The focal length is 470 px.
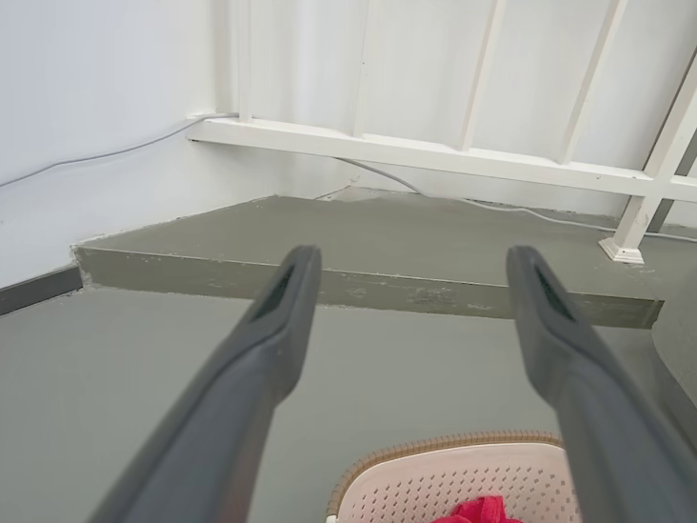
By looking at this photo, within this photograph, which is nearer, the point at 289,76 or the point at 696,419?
the point at 696,419

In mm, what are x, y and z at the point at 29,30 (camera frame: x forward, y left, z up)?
(587, 395, 287)

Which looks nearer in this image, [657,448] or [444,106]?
[657,448]

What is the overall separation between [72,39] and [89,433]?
50.5cm

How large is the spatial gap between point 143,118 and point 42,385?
40.3 cm

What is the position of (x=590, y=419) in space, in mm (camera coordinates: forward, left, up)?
(66, -35, -23)

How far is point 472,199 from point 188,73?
0.65m

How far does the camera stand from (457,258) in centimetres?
86.8

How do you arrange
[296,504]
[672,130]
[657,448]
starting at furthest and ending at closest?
[672,130], [296,504], [657,448]

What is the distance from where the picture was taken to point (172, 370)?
703mm

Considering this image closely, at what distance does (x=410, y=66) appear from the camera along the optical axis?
0.86 m

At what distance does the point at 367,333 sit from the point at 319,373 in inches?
4.55

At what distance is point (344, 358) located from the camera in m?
0.74

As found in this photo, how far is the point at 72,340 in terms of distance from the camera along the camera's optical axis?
73.0cm

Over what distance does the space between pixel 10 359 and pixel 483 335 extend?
713mm

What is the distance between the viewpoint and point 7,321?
0.75m

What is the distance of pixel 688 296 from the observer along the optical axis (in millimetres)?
603

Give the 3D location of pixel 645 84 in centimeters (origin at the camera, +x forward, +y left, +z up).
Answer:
(85.8, -59.5, 35.6)

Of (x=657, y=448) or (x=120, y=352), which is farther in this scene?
(x=120, y=352)

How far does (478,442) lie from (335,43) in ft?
2.44

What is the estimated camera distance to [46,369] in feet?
2.24

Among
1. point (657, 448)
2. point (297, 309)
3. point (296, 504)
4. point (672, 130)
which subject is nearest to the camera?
point (657, 448)

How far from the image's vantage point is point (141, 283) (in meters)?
0.82
